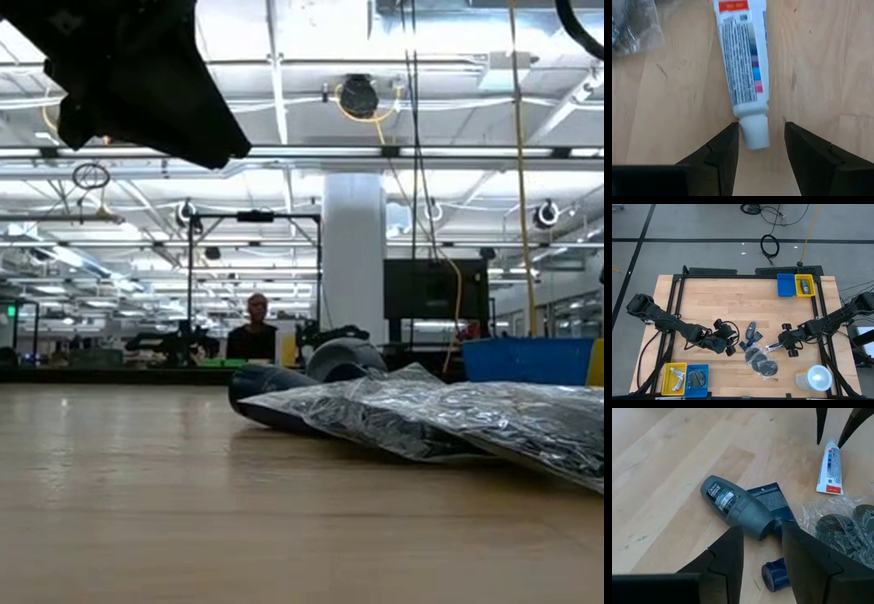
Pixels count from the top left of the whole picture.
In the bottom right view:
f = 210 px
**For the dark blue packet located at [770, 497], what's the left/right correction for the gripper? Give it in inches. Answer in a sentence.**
The lateral shift required before the jaws line up with the dark blue packet located at [770, 497] is 1 inch to the right.

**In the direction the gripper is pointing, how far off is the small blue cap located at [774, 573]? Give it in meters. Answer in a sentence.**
Moving straight along its axis, the tool tip reaches the level of the small blue cap located at [774, 573] after 0.07 meters.

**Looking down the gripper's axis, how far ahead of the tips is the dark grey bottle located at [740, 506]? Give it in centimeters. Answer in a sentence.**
The gripper's remaining advance to be level with the dark grey bottle located at [740, 506] is 12 centimeters.

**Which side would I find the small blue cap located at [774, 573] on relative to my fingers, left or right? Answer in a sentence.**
To grasp the small blue cap located at [774, 573], the jaws have to slide right.

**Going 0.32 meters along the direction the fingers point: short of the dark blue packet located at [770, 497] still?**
No

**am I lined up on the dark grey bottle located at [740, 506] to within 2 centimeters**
No

